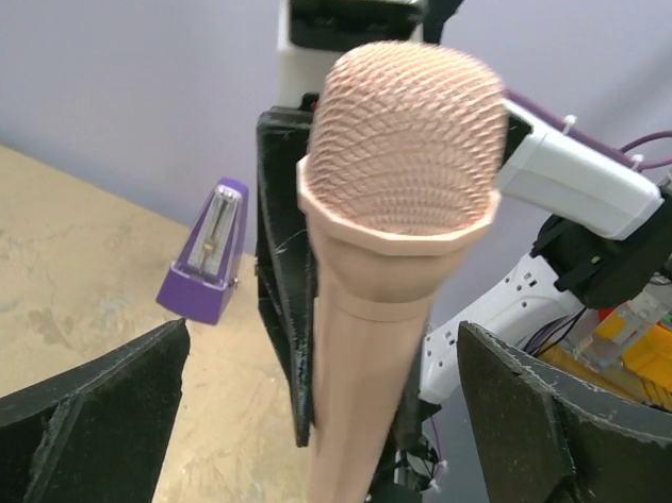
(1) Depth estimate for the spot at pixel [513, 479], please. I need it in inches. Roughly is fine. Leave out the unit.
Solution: 4
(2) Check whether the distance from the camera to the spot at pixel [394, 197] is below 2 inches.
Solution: no
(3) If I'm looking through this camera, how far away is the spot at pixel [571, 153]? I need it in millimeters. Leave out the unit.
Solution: 317
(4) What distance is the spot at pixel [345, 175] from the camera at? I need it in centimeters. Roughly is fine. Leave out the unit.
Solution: 10
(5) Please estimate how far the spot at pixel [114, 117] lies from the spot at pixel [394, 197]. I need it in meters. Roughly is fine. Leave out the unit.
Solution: 0.78
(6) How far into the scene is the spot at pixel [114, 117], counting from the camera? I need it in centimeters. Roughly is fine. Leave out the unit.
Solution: 75
